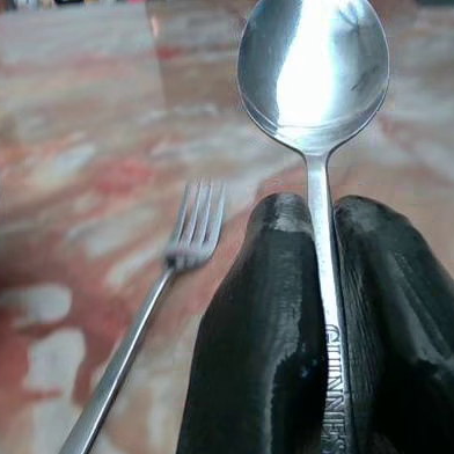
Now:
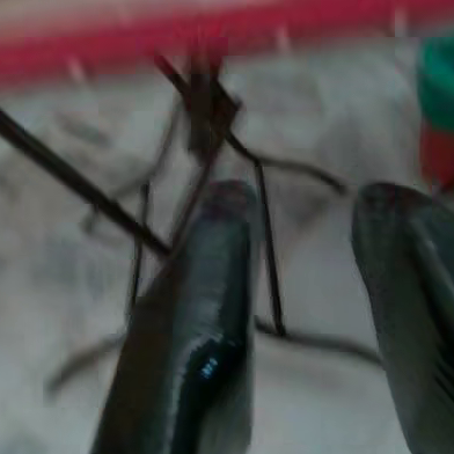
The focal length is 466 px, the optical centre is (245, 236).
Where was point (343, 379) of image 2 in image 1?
out of view
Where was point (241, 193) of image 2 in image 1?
on the gripper
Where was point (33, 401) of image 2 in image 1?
out of view
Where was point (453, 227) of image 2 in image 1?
on the gripper
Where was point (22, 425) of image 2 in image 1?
out of view
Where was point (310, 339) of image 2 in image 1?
out of view
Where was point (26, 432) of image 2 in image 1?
out of view
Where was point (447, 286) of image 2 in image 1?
on the gripper
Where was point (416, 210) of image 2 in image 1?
on the gripper
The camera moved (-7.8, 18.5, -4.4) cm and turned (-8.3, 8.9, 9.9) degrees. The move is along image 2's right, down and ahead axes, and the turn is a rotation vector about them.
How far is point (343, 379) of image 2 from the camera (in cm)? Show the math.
Match in image 1: out of view, so can't triangulate
Estimated depth ≈ 78.9 cm
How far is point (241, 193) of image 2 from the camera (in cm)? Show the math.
Match in image 1: it moves with the camera, so can't triangulate
Estimated depth ≈ 9.1 cm
